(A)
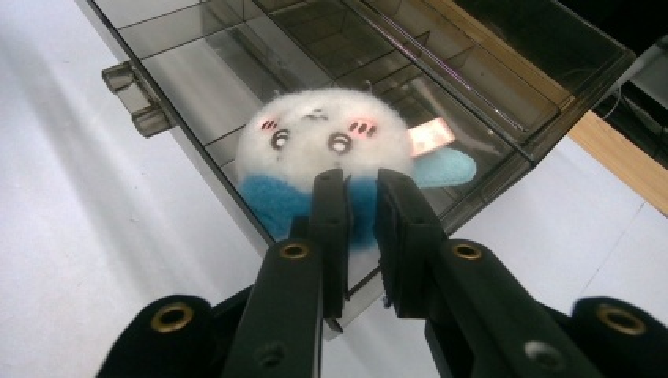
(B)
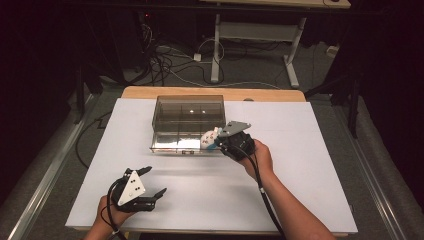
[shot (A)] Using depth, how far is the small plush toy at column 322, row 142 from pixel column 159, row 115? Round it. Approx. 3in
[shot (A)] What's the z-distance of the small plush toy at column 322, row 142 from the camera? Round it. Approx. 4in
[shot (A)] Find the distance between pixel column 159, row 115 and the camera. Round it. Approx. 5in
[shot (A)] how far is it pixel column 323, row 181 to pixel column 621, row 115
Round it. Approx. 76in
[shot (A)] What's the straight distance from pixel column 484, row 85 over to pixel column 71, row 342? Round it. Approx. 11in
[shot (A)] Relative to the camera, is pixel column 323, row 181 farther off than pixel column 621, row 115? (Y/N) N
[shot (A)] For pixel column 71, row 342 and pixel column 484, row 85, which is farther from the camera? Pixel column 484, row 85
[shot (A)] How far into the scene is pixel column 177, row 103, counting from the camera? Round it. Approx. 9in
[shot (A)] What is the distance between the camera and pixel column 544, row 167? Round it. Approx. 11in
